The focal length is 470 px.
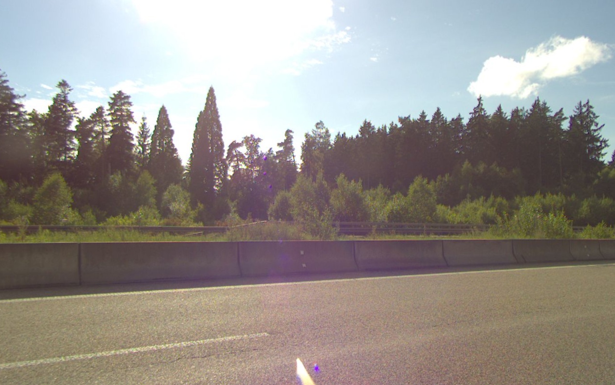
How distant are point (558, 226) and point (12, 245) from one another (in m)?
19.1

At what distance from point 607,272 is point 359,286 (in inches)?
336

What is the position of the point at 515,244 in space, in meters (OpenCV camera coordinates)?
(7.33, 1.78, 17.25)

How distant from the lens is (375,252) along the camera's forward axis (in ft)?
44.5

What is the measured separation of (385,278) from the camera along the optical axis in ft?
36.2

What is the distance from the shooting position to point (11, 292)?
7.84 m

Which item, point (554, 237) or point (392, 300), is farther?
point (554, 237)

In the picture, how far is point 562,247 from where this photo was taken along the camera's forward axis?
62.0 feet

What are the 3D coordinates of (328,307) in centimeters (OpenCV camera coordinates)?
(32, 173, 742)

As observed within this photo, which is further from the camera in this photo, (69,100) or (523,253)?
(69,100)

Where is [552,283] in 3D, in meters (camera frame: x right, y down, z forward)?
(5.56, 2.01, 11.16)

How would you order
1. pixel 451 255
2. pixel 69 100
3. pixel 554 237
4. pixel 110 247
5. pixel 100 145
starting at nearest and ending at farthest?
pixel 110 247
pixel 451 255
pixel 554 237
pixel 69 100
pixel 100 145

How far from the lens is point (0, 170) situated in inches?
2378

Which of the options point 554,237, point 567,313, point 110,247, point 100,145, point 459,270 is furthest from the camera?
point 100,145

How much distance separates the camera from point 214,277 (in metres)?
10.4

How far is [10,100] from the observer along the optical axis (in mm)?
64731

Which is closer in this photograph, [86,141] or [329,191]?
[329,191]

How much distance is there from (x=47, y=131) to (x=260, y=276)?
69587mm

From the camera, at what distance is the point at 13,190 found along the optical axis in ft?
178

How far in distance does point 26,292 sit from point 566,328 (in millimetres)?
8447

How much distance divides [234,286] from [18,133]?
233ft

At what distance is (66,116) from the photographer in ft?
225

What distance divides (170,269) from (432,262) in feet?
26.6
